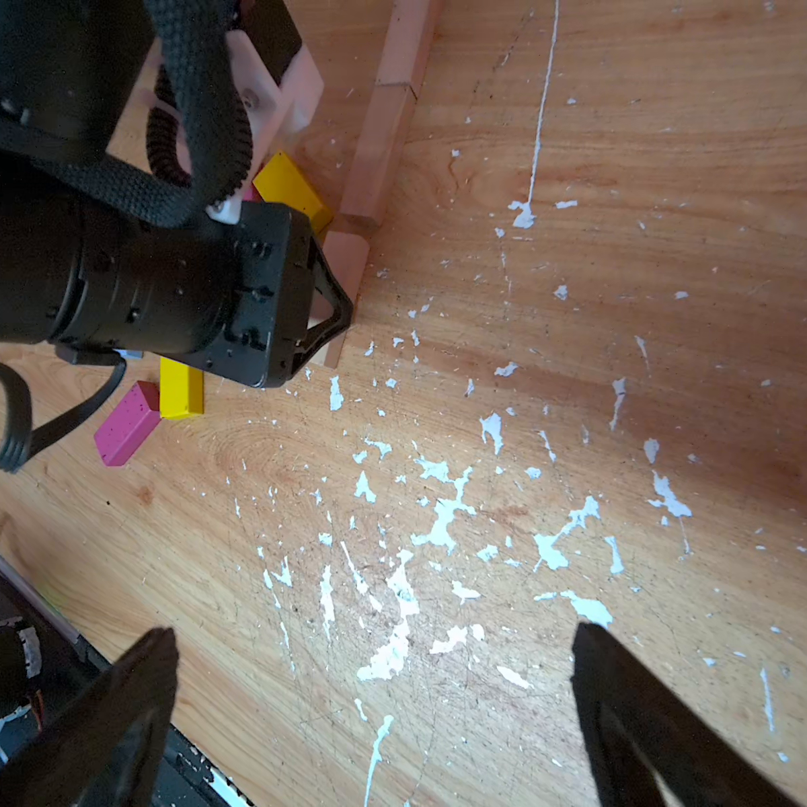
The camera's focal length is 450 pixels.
[request] Which way, left or right, is the correct direction to pan the camera to centre the magenta block near <132, 421>?
[reply] Left
[request] With the camera's leftward direction counted as positive, is the sideways correction the gripper needs to line up with the yellow block near <181, 379> positive or negative?
[reply] Positive
